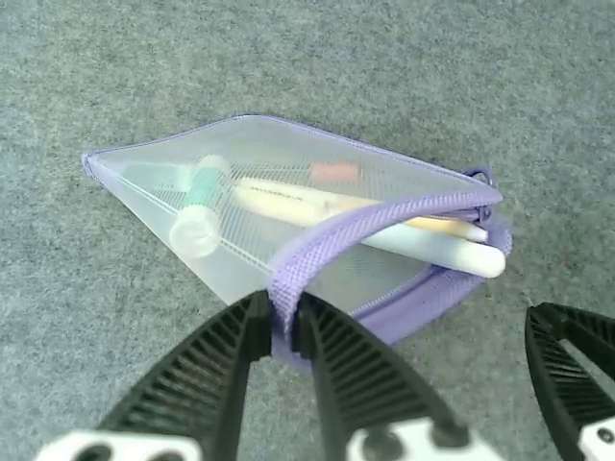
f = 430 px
depth from camera for the spot at (x=226, y=421)
In mm, please. No need to be exact. Just the number. 83
From the viewpoint of this shot, is the spot at (x=235, y=137) under 400 mm away? (yes/no) Yes
Assess if the spot at (x=477, y=74) is at a larger distance from the camera than the spot at (x=86, y=120). (yes/no) Yes
Please determine how far apart the spot at (x=264, y=419) and the spot at (x=86, y=120) are. In mm, please. No need to be exact. Just the number. 238
Tell me which of the spot at (x=418, y=436) and the spot at (x=176, y=264) is more distant from the lens. spot at (x=176, y=264)
Estimate the camera's range to the spot at (x=264, y=419). In mm, please. No need to be exact. Just the number. 291
